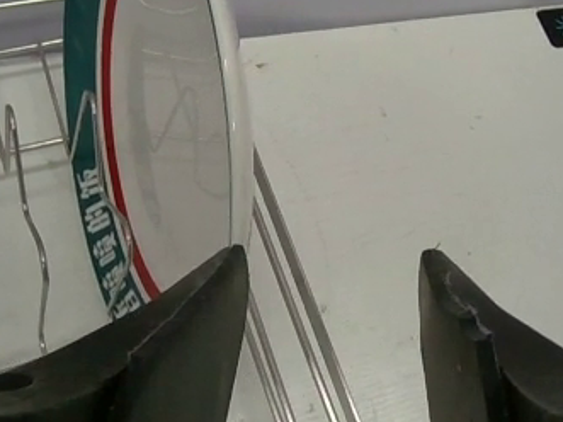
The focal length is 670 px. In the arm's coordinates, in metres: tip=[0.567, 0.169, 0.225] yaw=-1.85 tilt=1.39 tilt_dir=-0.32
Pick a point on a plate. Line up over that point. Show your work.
Plate: pixel (157, 109)
Spot straight below the gripper: (272, 420)
Offset right in the picture ≈ -0.059 m
Offset up in the picture ≈ 0.094 m
Picture right, in the arm's axes = (cos(yaw), sin(yaw)) = (cos(-1.85), sin(-1.85)) = (-0.276, -0.961)
Picture up, in the arm's axes = (-sin(yaw), cos(yaw)) = (0.961, -0.276)
Move = offset right · picture right + offset up · picture up = -0.059 · (-0.276, -0.961) + 0.094 · (0.961, -0.276) = (0.107, 0.031) m
Goal = tip + move = (0.567, 0.169) + (0.107, 0.031) = (0.674, 0.200) m
Length of the move = √(0.107² + 0.031²) = 0.111 m
Lined up before moving (within 0.02 m)? 0.111 ≥ 0.02, so no
